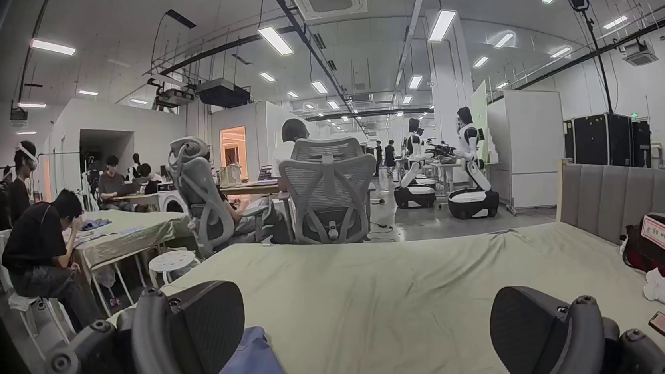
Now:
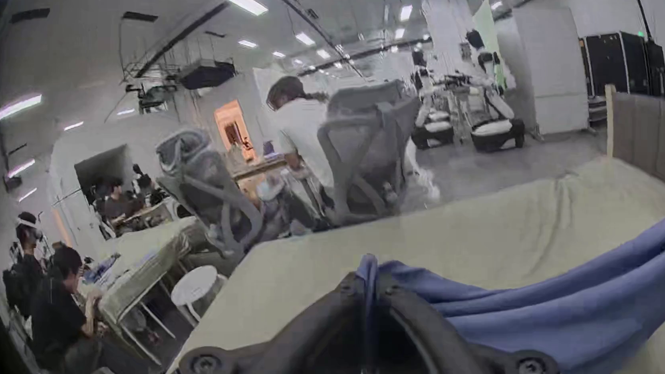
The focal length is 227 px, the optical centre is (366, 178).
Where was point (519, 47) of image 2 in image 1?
[506, 126]
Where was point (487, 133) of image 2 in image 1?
[462, 201]
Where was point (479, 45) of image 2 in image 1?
[468, 121]
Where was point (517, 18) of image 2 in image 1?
[506, 99]
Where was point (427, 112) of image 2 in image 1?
[415, 176]
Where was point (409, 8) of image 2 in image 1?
[420, 77]
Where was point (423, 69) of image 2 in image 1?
[416, 136]
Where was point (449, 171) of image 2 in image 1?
[420, 230]
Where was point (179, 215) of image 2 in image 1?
[168, 210]
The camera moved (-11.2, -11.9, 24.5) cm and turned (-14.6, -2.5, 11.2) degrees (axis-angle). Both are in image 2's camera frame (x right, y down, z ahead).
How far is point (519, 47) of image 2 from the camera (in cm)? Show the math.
Match in image 1: (506, 126)
Lens distortion: too large to triangulate
Depth by eye ≈ 220.5 cm
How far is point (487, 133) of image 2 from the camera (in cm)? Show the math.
Match in image 1: (462, 201)
Lens distortion: too large to triangulate
Depth by eye ≈ 249.2 cm
